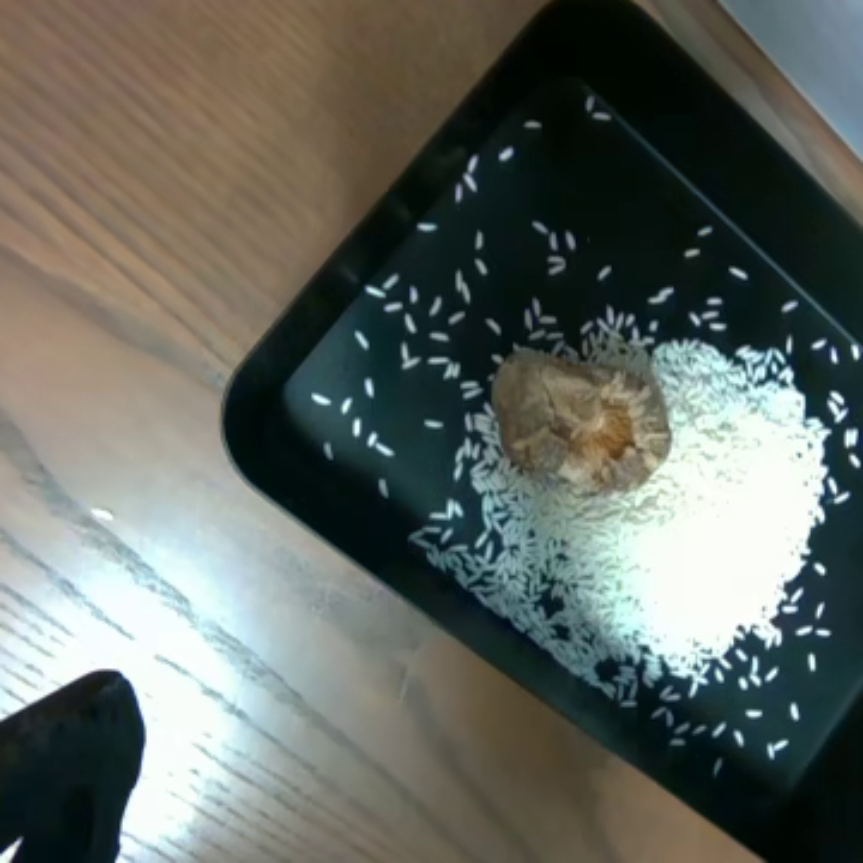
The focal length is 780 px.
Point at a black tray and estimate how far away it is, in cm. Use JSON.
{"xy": [643, 164], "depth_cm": 28.3}
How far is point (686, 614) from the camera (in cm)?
29.3
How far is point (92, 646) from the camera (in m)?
0.252
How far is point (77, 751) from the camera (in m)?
0.082
